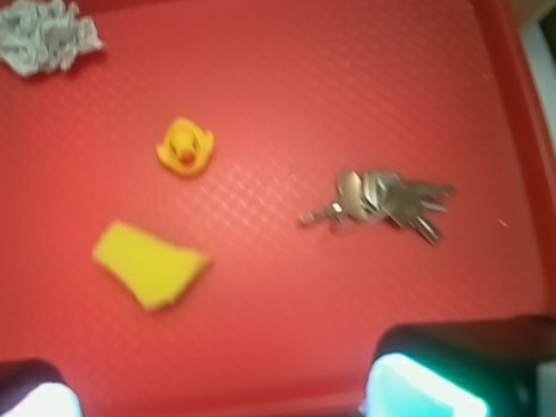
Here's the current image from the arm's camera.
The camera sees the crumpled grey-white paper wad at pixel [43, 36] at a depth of 22.9 centimeters.
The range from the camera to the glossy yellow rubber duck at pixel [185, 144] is 22.6 centimeters.
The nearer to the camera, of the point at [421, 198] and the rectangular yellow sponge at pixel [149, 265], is the rectangular yellow sponge at pixel [149, 265].
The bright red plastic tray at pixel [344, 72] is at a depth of 27.6 centimeters.
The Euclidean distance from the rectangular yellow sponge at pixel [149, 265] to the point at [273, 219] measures 8.2 centimeters.
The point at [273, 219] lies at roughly 25.0 centimeters from the camera.
